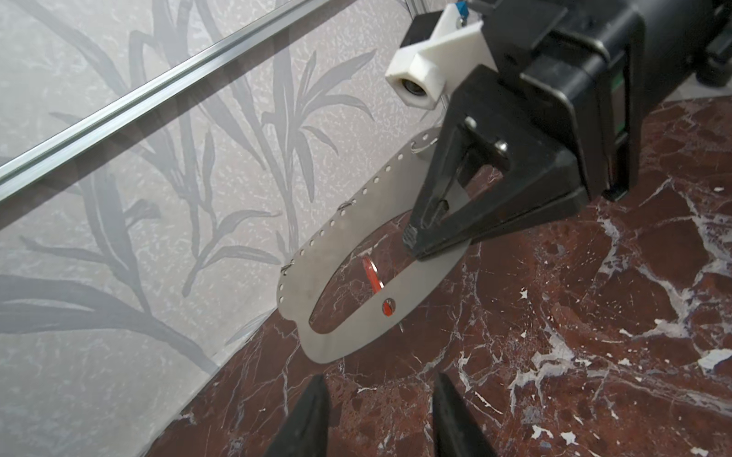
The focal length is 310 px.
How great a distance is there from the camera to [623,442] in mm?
240

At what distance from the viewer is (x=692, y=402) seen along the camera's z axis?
23.4 centimetres

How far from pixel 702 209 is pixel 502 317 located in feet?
0.809

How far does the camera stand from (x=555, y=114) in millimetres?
96

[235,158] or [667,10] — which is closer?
[667,10]

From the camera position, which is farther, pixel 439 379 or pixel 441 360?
pixel 441 360

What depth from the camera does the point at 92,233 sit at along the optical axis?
1.560ft

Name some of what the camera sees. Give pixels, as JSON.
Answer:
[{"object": "keyring", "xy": [360, 221]}]

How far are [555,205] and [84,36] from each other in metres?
0.610

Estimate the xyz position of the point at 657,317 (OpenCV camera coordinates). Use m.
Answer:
(0.277, 0.079, 0.282)

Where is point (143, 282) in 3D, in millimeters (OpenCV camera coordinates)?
(-359, 81, 523)

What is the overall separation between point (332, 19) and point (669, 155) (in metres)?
0.622

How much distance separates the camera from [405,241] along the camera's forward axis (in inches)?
6.13

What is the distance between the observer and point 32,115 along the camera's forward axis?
42.1cm

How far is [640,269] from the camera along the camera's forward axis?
1.044 feet

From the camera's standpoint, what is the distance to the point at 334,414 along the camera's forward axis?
39.1cm

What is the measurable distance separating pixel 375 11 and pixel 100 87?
1.768 feet
